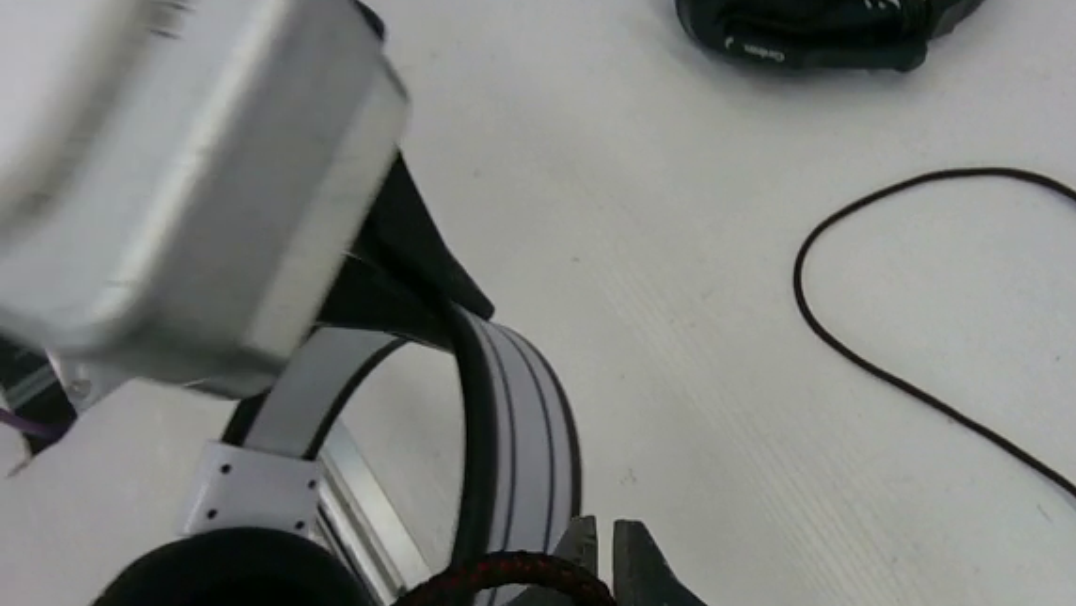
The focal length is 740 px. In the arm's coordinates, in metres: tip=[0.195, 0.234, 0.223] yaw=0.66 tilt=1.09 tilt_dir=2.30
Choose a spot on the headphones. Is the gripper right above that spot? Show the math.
Headphones: pixel (779, 12)
Going straight down, the gripper lands at: (663, 572)
Error right in the picture ~ 0.072 m
Error up in the picture ~ 0.287 m
Picture right, in the arm's axes = (cos(yaw), sin(yaw)) = (cos(0.66), sin(0.66)) = (0.790, 0.613)
Picture up, in the arm's axes = (-sin(yaw), cos(yaw)) = (-0.613, 0.790)
Move = error right * picture right + error up * picture up = 0.072 * (0.790, 0.613) + 0.287 * (-0.613, 0.790) = (-0.119, 0.271) m
Goal = tip + move = (0.195, 0.234) + (-0.119, 0.271) = (0.076, 0.505) m
Distance to move = sqrt((-0.119)**2 + 0.271**2) = 0.296 m
Lined up (within 0.02 m)? 0.296 >= 0.02, so no
